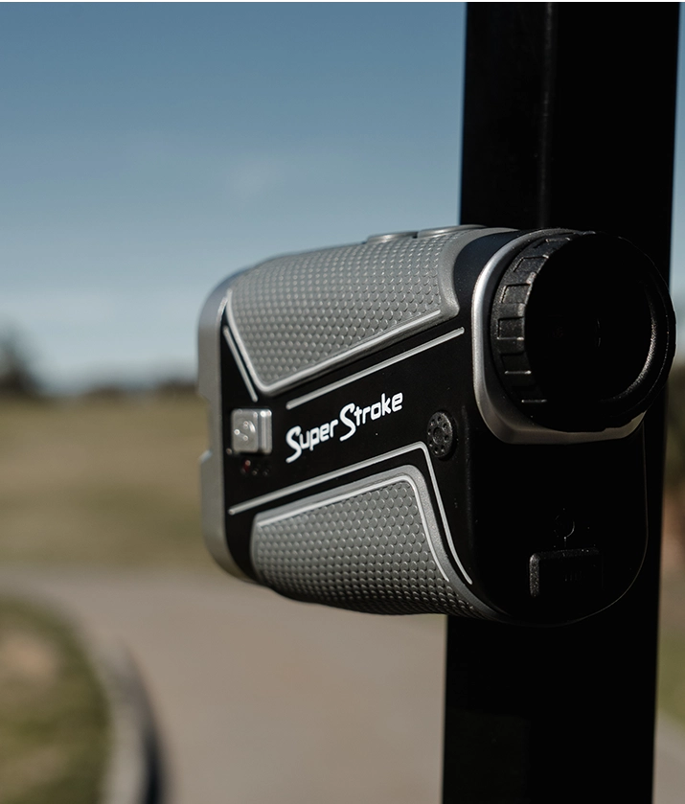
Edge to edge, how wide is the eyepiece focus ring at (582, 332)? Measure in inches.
approx. 1.5 in
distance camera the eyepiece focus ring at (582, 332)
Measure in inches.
approx. 11.4 in
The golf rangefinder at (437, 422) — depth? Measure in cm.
approx. 29.4 cm
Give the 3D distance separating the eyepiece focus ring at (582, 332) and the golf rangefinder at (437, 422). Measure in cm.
approx. 3.2 cm
